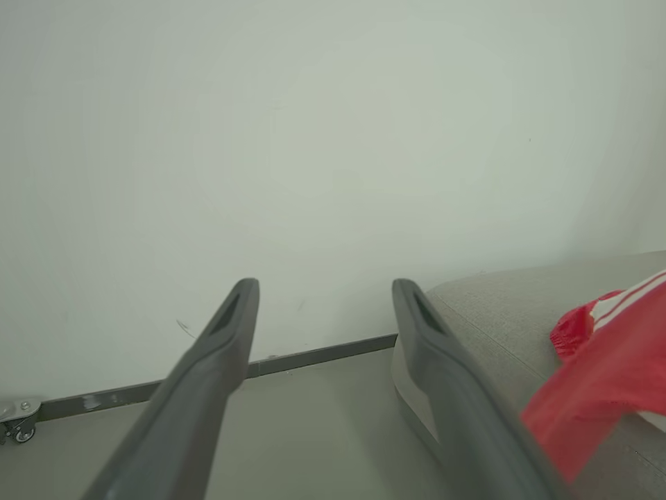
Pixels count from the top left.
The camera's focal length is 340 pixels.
Tell me how far it is between the spot at column 663, row 442 and the spot at column 55, row 383. In cm, please. No need to be exact. Number only.
98
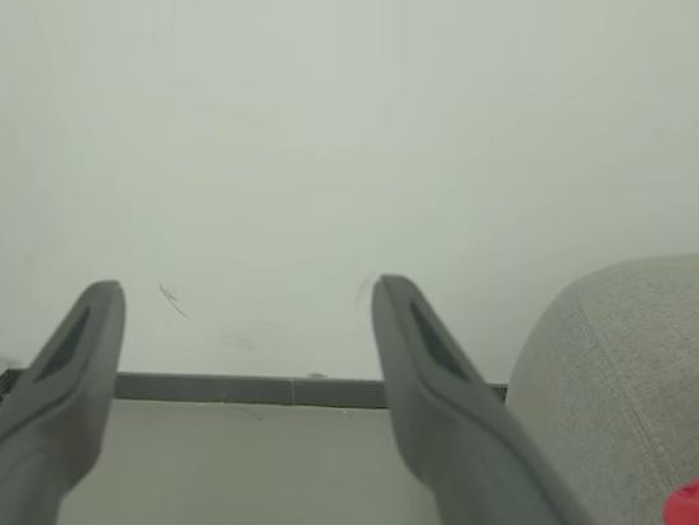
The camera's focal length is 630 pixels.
Tell me how far it is between the seat at column 605, row 393 and the spot at column 131, row 383. In cm, please. No need to be exact. Number only.
70
